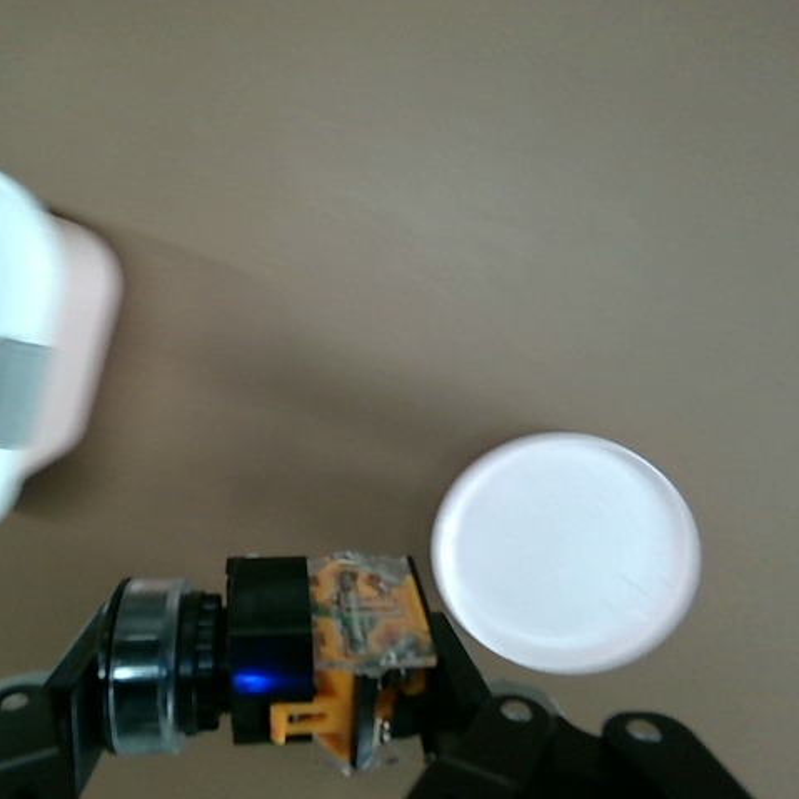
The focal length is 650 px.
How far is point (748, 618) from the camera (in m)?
0.482
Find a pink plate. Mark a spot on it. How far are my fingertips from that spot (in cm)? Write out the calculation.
Where the fingertips would meet: pixel (280, 636), depth ~ 16.4 cm
Pink plate: pixel (567, 554), depth ~ 49.3 cm
Ahead = object depth - fingertip depth = 49.3 - 16.4 = 32.9 cm
Right of the fingertips ~ 19.9 cm
Down from the fingertips ~ 5.7 cm
Total distance = sqrt(ahead**2 + right**2 + down**2) = sqrt(32.9**2 + 19.9**2 + 5.7**2) = 38.9 cm
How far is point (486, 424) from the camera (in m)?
0.489
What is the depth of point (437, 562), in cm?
49.7
